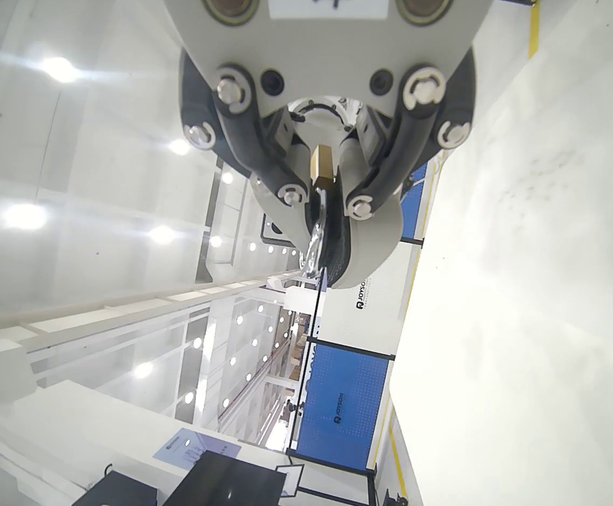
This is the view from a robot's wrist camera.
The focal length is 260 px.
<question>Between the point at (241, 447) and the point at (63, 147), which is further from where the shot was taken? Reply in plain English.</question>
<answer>the point at (63, 147)</answer>
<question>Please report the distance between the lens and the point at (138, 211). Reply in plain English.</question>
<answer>It's about 7.54m away.</answer>
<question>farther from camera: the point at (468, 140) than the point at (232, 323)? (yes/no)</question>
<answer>No</answer>
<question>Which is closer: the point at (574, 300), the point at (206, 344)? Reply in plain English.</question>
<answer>Going with the point at (574, 300).</answer>
